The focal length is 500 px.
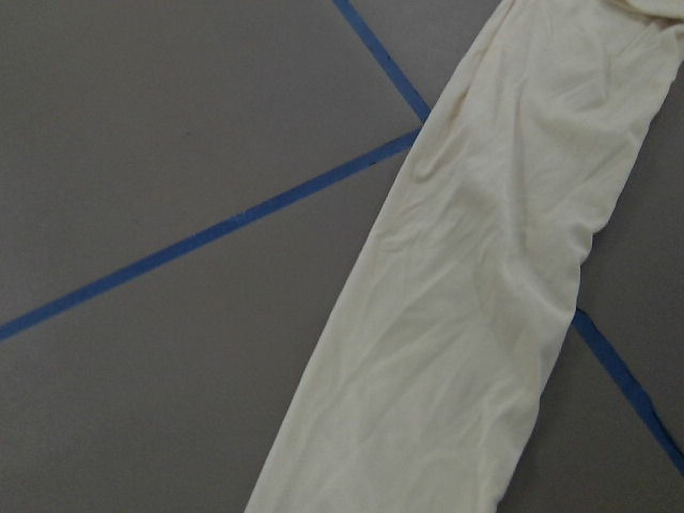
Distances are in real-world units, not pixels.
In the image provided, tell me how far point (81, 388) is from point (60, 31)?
28.9 cm

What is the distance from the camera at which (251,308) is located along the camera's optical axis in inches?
11.04

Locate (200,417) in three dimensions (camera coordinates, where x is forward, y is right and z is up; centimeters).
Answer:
(25.9, -7.4, -8.2)

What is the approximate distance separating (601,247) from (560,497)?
0.131m

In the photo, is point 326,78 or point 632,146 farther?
point 326,78

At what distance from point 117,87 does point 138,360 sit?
0.206 m

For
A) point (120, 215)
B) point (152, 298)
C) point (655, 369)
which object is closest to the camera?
point (655, 369)

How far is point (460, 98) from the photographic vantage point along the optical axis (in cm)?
32.1

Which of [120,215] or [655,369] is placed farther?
[120,215]

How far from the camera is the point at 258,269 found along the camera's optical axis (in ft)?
0.950

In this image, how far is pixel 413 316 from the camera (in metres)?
0.265

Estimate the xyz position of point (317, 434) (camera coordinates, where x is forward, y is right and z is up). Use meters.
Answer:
(0.247, -0.012, -0.087)

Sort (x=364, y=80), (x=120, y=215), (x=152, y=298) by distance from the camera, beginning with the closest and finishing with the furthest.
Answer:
(x=152, y=298) → (x=120, y=215) → (x=364, y=80)

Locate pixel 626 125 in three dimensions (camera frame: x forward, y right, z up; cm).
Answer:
(29.6, 17.0, 8.0)

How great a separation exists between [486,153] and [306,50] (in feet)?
0.504

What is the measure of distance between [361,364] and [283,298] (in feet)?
0.192

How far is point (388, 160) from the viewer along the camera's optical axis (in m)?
0.311

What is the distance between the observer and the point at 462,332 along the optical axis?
10.16 inches

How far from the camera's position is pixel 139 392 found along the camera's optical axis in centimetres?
26.7

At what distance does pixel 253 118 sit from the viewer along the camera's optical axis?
13.20 inches

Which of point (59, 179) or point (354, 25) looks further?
point (354, 25)

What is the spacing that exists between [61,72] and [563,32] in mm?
362

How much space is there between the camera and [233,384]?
0.264 meters
